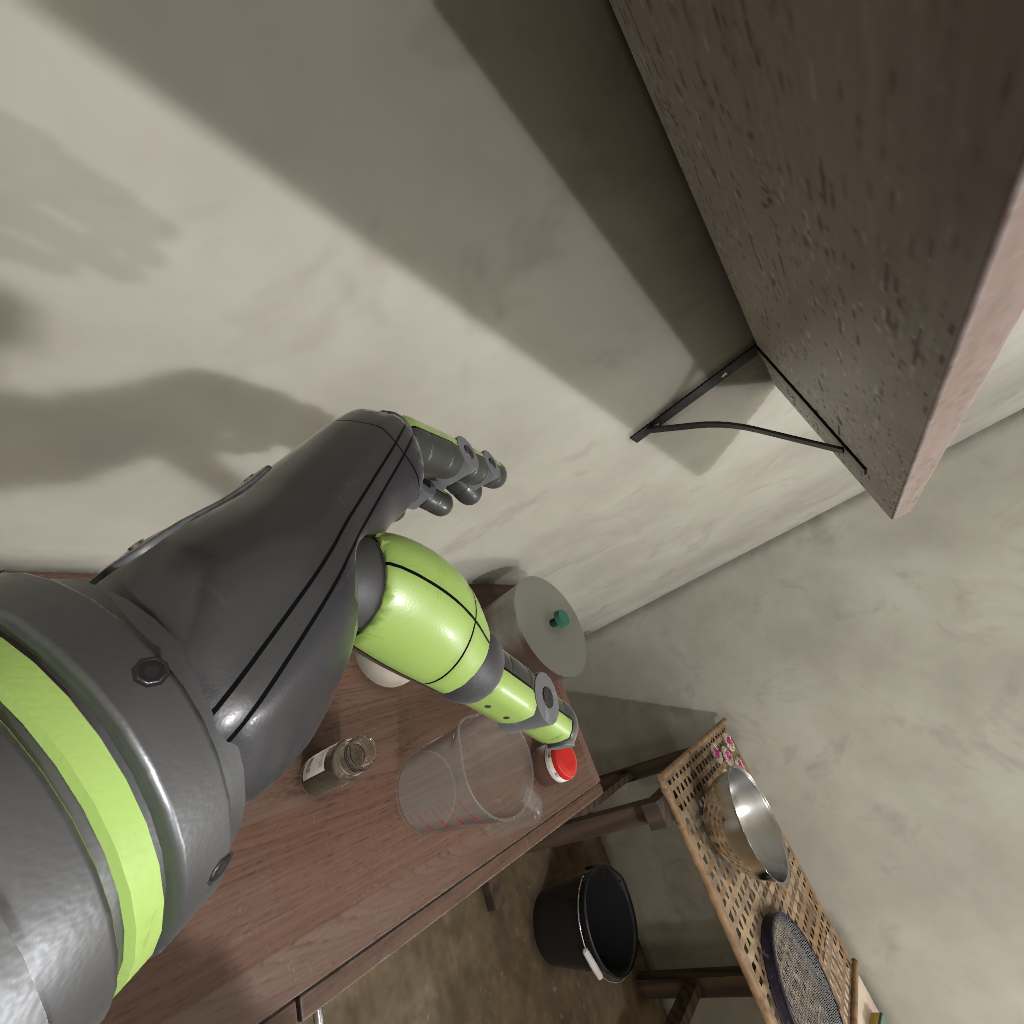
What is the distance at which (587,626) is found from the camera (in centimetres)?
193.0

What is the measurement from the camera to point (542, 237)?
1.072 feet

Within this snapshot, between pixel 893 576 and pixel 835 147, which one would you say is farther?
pixel 893 576

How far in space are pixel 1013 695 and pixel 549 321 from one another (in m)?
1.815

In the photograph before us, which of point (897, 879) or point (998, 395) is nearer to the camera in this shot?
point (998, 395)

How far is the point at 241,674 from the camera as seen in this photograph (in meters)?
0.065

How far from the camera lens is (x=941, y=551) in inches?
55.39

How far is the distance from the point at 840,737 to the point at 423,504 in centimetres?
189.6

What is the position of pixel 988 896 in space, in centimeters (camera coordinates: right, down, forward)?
(135.9, 109.7, 124.5)

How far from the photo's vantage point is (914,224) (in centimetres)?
13.5

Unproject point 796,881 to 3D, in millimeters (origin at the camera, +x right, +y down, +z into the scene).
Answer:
(895, 1163, 1373)

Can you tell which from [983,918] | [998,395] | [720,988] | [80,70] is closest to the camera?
[80,70]

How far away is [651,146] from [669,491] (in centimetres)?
64.8

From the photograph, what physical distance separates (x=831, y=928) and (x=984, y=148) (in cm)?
208.3

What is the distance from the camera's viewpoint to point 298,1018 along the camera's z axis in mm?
400

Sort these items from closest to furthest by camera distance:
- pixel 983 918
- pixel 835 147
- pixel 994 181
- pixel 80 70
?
pixel 994 181, pixel 835 147, pixel 80 70, pixel 983 918

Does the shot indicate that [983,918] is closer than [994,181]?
No

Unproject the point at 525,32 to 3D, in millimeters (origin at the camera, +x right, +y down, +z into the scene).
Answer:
(7, -251, 228)

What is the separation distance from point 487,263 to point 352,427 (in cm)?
26.7

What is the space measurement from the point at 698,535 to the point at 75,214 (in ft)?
4.263

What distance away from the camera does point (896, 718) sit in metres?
1.416

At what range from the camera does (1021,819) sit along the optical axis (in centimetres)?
122.8

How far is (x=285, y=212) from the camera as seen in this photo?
0.257 metres
